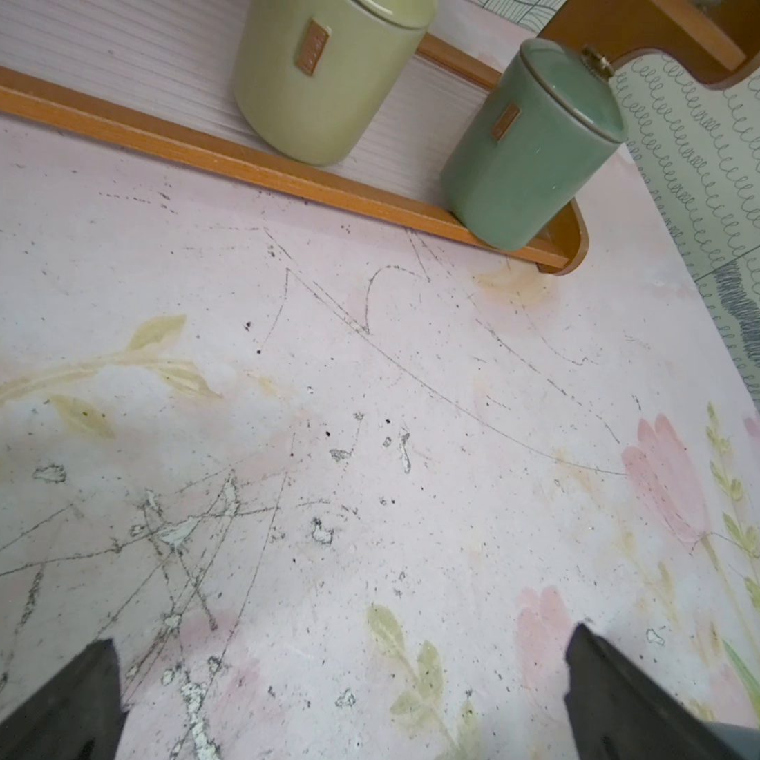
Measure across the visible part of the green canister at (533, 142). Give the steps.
True size: about 7.4 cm
Endpoints: (481, 108), (588, 179)
Size in pixels = sqrt((588 - 481)^2 + (179 - 108)^2) = 128 px
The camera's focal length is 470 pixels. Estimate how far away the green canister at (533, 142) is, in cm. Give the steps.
Depth = focal length * true size / size in pixels = 470 * 7.4 / 128 = 27.2 cm
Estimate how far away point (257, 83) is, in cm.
23.4
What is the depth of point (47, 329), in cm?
18.5
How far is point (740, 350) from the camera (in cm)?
60.0
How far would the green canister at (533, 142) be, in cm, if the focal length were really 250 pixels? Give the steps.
Depth = focal length * true size / size in pixels = 250 * 7.4 / 128 = 14.5 cm
